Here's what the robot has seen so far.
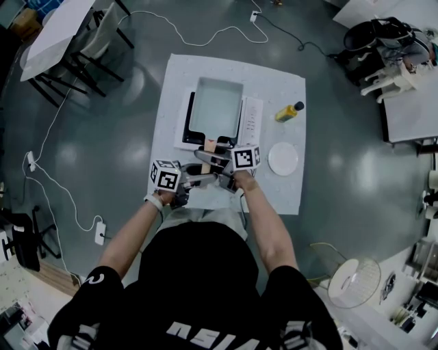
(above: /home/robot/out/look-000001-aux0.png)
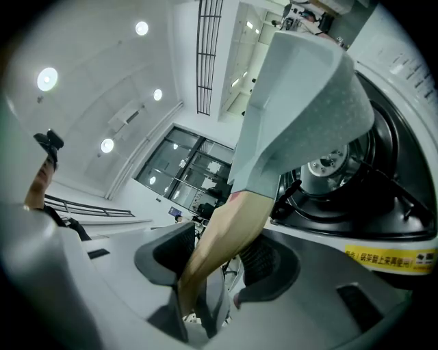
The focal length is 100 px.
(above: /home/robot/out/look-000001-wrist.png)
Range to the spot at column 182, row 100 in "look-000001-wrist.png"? 5.05 meters
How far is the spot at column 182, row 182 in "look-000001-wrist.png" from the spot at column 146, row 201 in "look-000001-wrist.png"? 1.70 meters
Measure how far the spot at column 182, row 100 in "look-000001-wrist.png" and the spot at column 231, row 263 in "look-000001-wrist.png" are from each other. 7.31 meters
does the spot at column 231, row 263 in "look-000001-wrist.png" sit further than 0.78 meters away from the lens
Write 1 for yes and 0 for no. 1
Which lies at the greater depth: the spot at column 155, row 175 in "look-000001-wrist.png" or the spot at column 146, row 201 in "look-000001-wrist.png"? The spot at column 155, row 175 in "look-000001-wrist.png"
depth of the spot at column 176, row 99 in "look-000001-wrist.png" 5.03 meters
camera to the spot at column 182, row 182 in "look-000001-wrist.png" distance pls 4.36 meters
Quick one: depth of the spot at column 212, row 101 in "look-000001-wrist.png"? 4.43 meters
